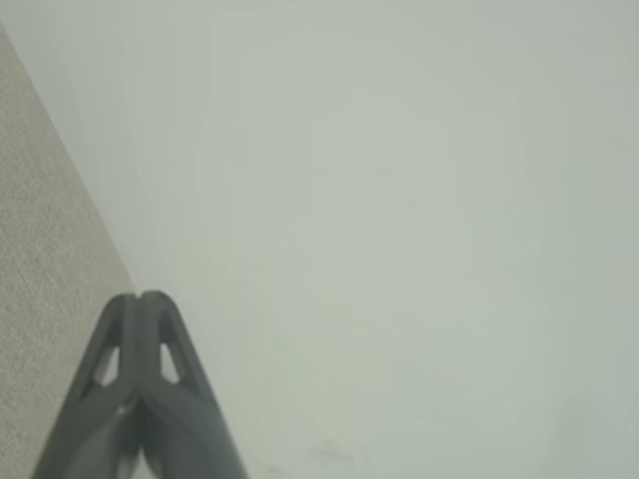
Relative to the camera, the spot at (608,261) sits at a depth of 811 millimeters.
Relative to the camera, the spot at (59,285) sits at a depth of 305 millimeters.
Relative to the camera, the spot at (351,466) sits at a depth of 949 millimeters.
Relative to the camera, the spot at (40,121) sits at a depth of 350 millimeters.
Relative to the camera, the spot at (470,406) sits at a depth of 915 millimeters.
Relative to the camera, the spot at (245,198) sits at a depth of 671 millimeters.
